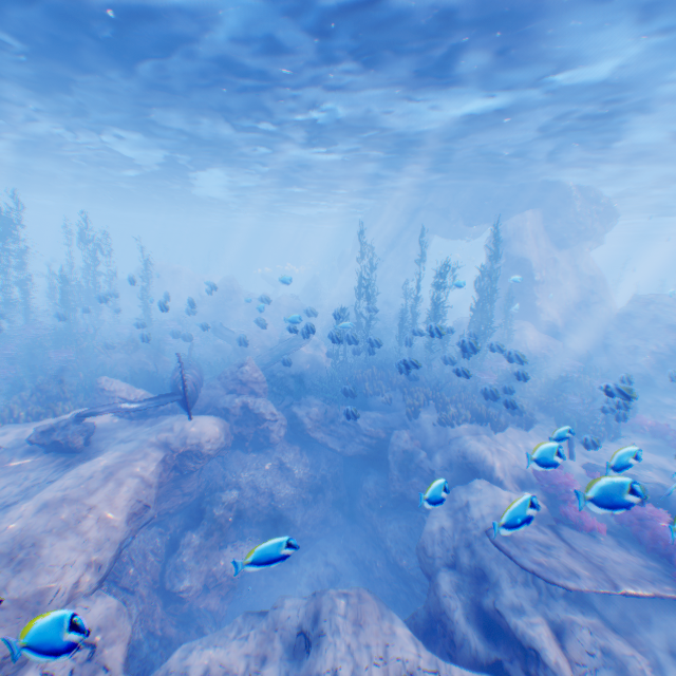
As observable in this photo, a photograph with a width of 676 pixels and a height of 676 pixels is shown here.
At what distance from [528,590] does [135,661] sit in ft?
29.8

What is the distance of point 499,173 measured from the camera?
2241 cm

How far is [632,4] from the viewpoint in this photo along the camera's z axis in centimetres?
820

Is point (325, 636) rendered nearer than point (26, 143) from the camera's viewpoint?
Yes

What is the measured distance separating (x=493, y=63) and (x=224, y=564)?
1818 cm

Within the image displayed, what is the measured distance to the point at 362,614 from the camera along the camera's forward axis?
668 centimetres

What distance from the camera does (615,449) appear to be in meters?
13.0

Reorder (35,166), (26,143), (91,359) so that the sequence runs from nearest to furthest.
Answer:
1. (91,359)
2. (26,143)
3. (35,166)

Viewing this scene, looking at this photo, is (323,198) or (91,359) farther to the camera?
(323,198)

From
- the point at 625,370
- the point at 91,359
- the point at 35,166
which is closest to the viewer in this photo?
the point at 91,359

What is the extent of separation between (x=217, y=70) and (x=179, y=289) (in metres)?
27.0

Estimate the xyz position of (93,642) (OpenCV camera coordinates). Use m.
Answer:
(-4.14, 5.16, 5.73)

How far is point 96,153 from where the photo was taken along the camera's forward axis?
2311 centimetres

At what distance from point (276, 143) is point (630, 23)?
1538cm

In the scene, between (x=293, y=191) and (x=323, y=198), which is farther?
(x=323, y=198)

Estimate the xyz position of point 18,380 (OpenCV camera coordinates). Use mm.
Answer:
(-13220, 1770, 13984)

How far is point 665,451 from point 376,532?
1140cm

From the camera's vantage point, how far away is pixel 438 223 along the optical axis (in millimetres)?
32719

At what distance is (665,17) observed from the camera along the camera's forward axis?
8531mm

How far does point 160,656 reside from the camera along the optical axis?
8.23 meters

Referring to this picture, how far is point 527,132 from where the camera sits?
621 inches

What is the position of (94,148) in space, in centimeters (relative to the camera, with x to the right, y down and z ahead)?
(-1582, -1232, 2197)

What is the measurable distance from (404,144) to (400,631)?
785 inches
